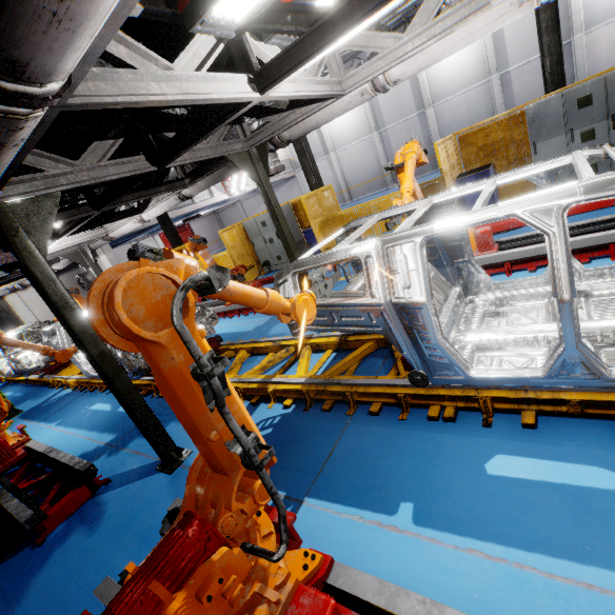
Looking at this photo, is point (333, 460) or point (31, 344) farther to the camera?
point (31, 344)

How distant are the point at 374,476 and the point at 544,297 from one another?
274 centimetres

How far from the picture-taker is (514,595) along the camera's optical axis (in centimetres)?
182

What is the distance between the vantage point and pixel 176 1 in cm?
285

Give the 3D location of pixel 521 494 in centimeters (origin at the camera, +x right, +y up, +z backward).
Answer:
(152, -133, -229)

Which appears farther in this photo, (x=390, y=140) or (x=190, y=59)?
(x=390, y=140)

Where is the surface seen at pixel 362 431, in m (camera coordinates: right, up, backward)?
(0.59, -1.31, -3.50)

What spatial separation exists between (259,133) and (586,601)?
21.8 ft

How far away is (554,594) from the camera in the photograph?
5.77 feet

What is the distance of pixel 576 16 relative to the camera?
1747 cm

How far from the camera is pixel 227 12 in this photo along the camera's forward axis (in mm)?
2766

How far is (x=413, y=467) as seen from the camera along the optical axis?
2857 millimetres

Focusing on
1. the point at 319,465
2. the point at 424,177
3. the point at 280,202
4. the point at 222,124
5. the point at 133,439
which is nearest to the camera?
the point at 319,465

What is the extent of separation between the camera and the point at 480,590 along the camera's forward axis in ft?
6.26

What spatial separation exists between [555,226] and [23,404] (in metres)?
13.1

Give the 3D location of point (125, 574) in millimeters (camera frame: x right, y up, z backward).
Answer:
(-1445, -2136, -2674)

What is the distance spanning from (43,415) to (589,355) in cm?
1064

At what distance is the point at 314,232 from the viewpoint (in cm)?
1050

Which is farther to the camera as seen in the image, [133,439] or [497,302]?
[133,439]

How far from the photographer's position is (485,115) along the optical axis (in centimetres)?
2146

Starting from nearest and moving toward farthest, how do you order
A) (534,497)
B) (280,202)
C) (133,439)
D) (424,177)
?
(534,497) → (133,439) → (424,177) → (280,202)

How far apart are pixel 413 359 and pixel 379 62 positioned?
403 centimetres

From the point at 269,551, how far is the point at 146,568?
1.93ft
